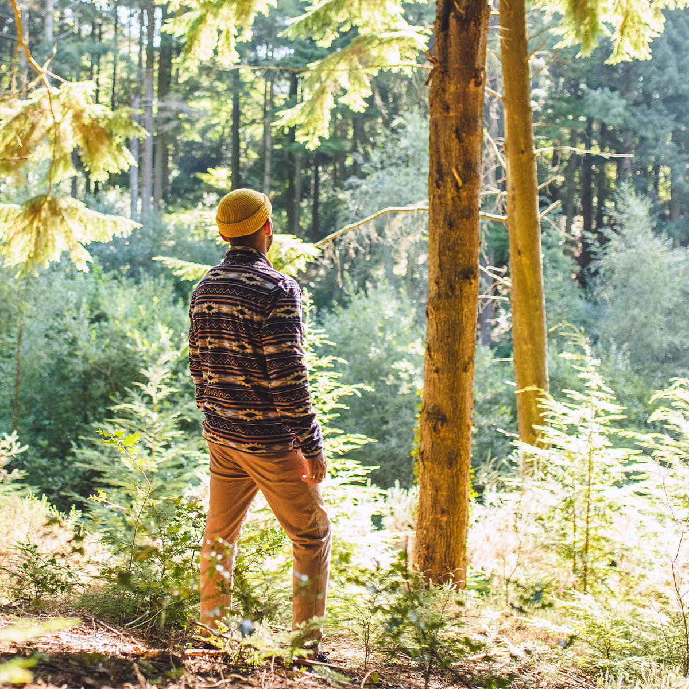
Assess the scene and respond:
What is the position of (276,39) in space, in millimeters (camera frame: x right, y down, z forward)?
(-2490, -11167, 22219)

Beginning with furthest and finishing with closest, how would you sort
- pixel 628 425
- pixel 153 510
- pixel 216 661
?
pixel 628 425 → pixel 153 510 → pixel 216 661

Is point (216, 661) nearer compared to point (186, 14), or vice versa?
point (216, 661)

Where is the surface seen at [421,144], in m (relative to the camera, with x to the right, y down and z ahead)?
(2.39, -6.19, 18.80)

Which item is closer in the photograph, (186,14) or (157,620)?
(157,620)

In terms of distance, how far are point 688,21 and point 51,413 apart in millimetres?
24079

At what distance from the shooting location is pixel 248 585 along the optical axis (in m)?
2.54

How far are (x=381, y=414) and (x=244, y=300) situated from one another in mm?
10538

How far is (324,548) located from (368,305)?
1167 cm

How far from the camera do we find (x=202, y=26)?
15.8ft

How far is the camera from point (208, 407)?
254 cm

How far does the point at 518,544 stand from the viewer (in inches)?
168

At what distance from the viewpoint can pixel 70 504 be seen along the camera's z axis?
31.5 ft

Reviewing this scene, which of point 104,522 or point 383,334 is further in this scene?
point 383,334

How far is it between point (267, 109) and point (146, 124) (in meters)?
5.20

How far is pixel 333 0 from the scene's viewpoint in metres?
5.22

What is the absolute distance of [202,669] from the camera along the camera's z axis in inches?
86.2

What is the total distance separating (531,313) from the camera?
19.0 feet

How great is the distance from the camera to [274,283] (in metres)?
2.38

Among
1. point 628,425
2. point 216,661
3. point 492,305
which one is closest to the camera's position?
point 216,661

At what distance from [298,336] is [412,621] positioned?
115cm

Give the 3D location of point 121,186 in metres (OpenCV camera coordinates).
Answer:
(-9.47, -6.72, 25.78)

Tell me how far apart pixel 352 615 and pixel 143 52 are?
27087mm
